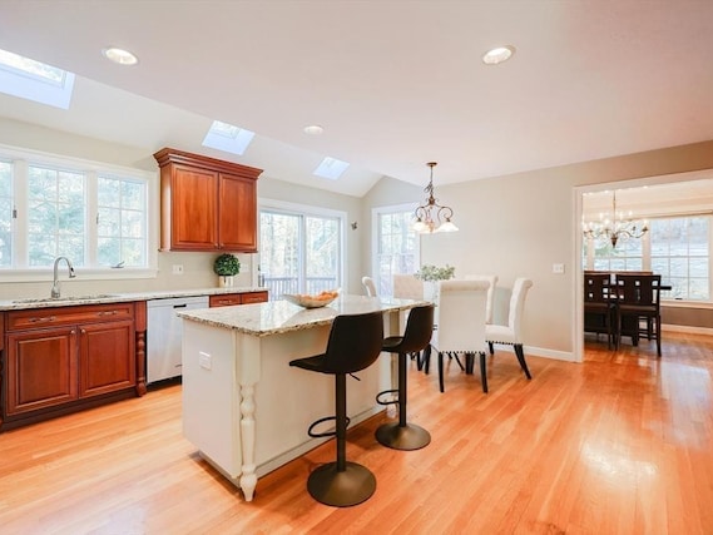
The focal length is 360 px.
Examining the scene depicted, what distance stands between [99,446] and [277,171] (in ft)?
12.8

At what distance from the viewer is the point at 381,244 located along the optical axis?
6772 millimetres

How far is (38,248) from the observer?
10.5 feet

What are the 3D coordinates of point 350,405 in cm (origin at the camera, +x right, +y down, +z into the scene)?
(-5, 101, 266)

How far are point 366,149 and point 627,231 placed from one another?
5552 mm

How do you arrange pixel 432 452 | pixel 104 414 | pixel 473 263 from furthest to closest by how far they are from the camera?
pixel 473 263 > pixel 104 414 > pixel 432 452

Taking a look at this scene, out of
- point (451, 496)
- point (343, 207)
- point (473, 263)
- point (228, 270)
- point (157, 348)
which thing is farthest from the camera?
point (343, 207)

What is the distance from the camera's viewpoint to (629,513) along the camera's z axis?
5.97 feet

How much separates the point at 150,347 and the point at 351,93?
2829 mm

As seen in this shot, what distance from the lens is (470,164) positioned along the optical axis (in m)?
4.53

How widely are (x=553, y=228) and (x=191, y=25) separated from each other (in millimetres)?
4466

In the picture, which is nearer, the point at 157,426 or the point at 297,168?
the point at 157,426

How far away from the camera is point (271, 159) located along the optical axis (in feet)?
16.4

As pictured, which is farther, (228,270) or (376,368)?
(228,270)

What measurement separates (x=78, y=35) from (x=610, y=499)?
362 centimetres

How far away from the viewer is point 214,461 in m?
1.99

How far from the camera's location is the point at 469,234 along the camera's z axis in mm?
5398

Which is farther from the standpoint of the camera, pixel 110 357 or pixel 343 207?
pixel 343 207

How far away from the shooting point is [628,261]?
272 inches

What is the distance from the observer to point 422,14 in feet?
5.78

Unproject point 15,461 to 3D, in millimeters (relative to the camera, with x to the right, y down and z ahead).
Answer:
(-2096, 1193, 2141)

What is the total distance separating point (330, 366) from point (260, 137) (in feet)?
12.0

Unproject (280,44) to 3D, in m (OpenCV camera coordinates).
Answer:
(-0.42, -1.22, 1.98)
